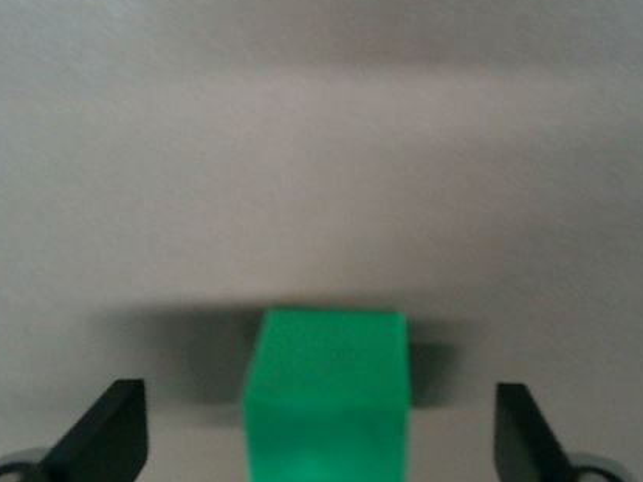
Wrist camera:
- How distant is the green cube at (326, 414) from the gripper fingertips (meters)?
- 0.046 m.
